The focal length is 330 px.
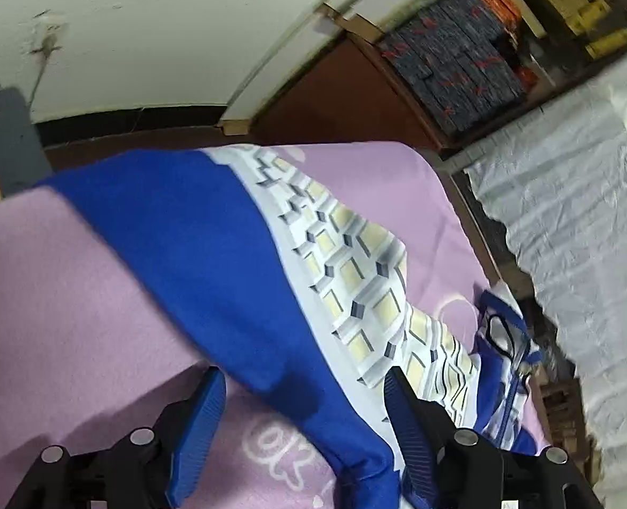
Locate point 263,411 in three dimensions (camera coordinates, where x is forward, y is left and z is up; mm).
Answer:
(125, 21, -66)

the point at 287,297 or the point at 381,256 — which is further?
the point at 381,256

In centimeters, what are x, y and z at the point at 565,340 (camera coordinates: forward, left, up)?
(94.7, -97.3, -29.6)

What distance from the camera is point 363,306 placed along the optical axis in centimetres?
18.9

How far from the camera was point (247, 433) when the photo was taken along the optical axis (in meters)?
0.115

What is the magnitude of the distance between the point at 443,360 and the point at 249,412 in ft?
0.560

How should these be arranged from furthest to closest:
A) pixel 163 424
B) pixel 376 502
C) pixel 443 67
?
pixel 443 67 → pixel 376 502 → pixel 163 424

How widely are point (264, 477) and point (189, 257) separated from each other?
0.313 feet

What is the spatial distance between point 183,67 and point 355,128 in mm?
670

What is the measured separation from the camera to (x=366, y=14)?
0.974 meters

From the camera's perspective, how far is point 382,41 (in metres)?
1.148

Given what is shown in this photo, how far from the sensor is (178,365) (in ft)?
0.357

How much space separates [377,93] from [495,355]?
1.078 m

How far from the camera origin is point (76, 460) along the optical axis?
55 millimetres

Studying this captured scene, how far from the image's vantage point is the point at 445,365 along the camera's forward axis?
0.233 m

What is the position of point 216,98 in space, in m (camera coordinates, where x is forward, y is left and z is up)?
(1.148, 0.375, 0.628)

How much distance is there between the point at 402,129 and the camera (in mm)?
1104

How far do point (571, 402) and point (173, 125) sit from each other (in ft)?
6.050

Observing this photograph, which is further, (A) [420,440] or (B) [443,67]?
(B) [443,67]

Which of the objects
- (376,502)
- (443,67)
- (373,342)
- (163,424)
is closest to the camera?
(163,424)

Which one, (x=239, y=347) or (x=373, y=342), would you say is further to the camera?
(x=373, y=342)

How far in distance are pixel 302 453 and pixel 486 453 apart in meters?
0.093

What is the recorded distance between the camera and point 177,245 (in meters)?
0.123
